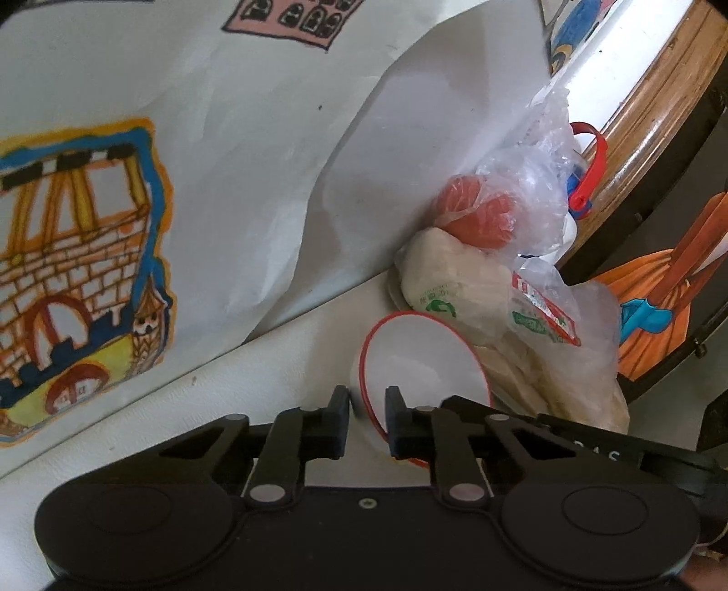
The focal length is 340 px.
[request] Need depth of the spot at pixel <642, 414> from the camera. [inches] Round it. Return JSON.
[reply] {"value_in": 43}
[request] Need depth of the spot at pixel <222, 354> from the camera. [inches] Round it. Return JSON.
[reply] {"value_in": 6}
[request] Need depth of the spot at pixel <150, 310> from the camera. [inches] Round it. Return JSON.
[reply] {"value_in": 4}
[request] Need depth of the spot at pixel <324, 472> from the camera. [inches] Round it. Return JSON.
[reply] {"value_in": 6}
